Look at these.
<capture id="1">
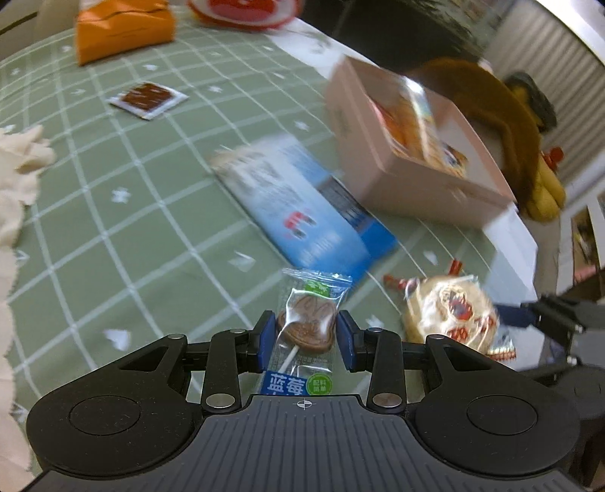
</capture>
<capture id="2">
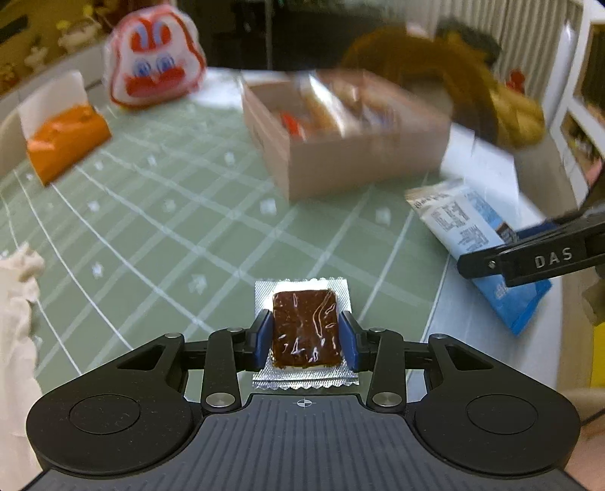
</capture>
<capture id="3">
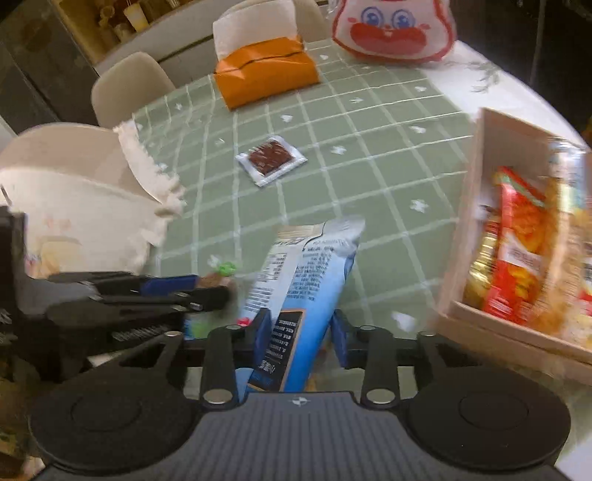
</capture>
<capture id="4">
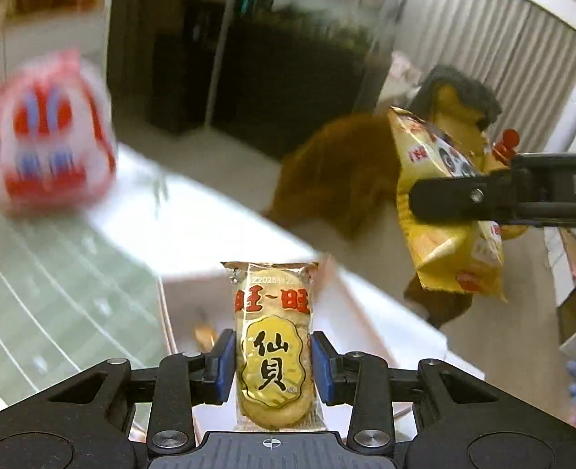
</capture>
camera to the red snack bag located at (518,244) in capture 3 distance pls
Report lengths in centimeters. ~15.9 cm
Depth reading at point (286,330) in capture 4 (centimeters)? ~14.0 cm
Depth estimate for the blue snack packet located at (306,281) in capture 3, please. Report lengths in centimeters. ~13.8 cm
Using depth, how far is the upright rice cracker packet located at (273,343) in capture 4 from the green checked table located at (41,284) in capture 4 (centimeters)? ~35.3 cm
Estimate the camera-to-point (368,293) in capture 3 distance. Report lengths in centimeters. ~21.3 cm
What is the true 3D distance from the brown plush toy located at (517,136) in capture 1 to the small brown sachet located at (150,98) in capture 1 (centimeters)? ~80.6 cm
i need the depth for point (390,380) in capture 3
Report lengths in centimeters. ~6.2 cm
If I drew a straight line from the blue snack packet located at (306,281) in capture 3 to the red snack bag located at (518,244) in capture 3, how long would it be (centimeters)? ~16.4 cm
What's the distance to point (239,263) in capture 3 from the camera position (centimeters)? ~25.7 cm
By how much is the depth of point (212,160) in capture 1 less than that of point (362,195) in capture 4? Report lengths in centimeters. 49.9 cm
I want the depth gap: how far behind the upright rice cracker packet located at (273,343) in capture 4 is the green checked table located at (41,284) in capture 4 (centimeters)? ~19.8 cm
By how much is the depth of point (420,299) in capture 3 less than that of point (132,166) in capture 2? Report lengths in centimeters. 12.5 cm
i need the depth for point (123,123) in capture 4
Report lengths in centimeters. ~226.8 cm
